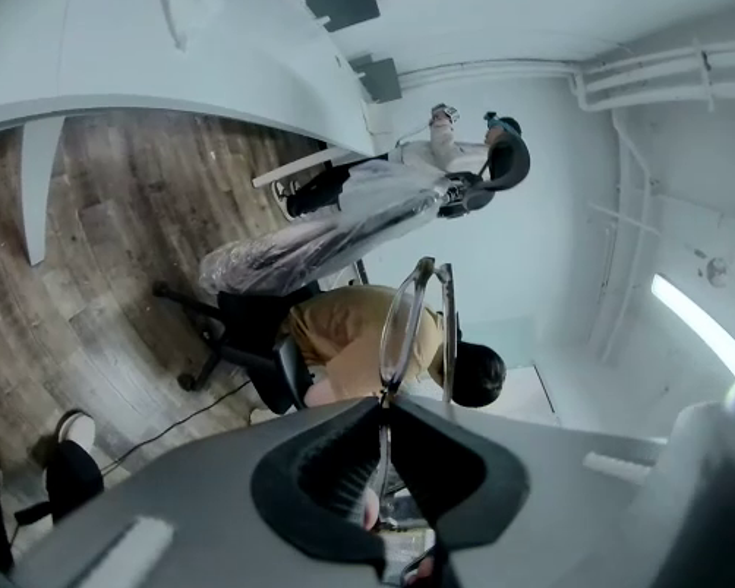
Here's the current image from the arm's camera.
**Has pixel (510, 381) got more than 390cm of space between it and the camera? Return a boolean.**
False

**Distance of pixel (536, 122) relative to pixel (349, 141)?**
225cm.

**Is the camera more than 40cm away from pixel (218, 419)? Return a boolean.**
True

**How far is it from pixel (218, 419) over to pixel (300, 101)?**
128cm.

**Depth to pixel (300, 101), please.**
45cm.

